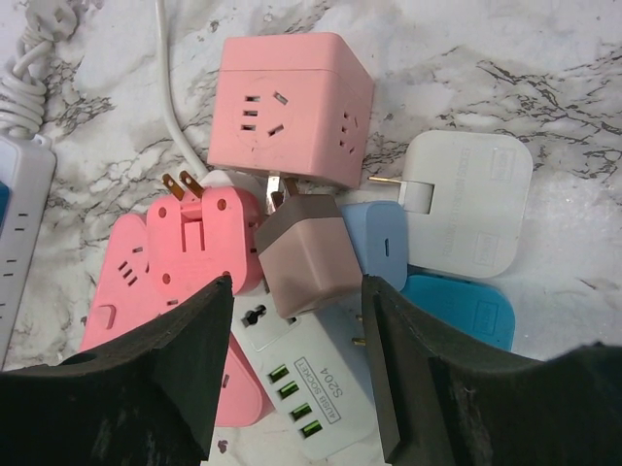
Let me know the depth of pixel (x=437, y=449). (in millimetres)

70 millimetres.

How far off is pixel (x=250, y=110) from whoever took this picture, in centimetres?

16.7 centimetres.

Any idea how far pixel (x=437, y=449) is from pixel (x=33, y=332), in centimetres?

37.9 centimetres.

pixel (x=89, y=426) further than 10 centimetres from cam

No.

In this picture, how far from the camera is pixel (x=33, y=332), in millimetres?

331 millimetres.

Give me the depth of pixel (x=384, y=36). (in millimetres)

202 millimetres.

